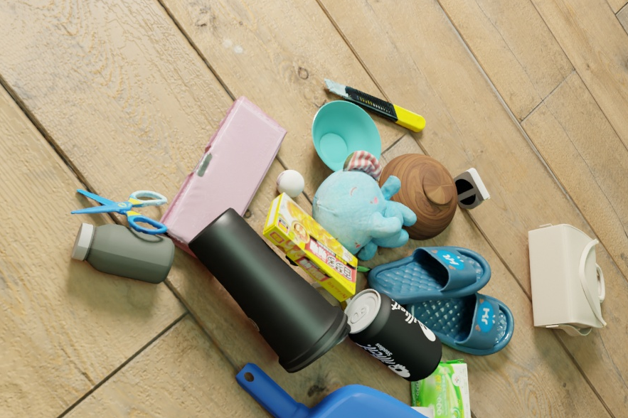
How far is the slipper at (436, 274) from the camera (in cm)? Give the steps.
Edge pixels: (367, 281), (489, 265)
True size parallel to the image plane: about 19.1 cm
Size in the image = sqrt((489 - 367)^2 + (281 - 265)^2) = 123 px
Focal length: about 650 px
Depth = focal length * true size / size in the image = 650 * 19.1 / 123 = 100.9 cm
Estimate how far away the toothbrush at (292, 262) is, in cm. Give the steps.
Edge pixels: (287, 260), (369, 271)
True size parallel to the image plane: about 11.8 cm
Size in the image = sqrt((369 - 287)^2 + (271 - 260)^2) = 83 px
Depth = focal length * true size / size in the image = 650 * 11.8 / 83 = 92.4 cm
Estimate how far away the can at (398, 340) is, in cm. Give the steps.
Edge pixels: (347, 303), (435, 369)
True size parallel to the image plane: about 15.9 cm
Size in the image = sqrt((435 - 347)^2 + (369 - 303)^2) = 110 px
Depth = focal length * true size / size in the image = 650 * 15.9 / 110 = 94.0 cm
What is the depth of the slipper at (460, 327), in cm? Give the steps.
Edge pixels: (406, 305), (513, 332)
True size parallel to the image plane: about 17.6 cm
Size in the image = sqrt((513 - 406)^2 + (332 - 305)^2) = 110 px
Depth = focal length * true size / size in the image = 650 * 17.6 / 110 = 104.0 cm
